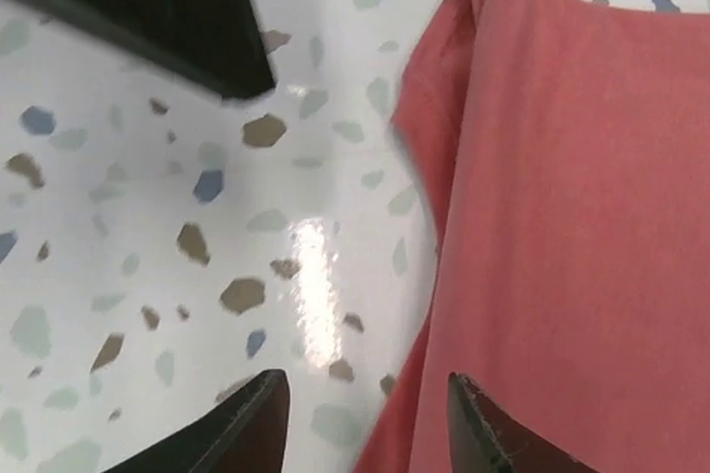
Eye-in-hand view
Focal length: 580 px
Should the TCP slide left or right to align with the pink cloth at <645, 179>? right
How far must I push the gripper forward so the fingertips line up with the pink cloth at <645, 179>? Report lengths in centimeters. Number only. 9.7
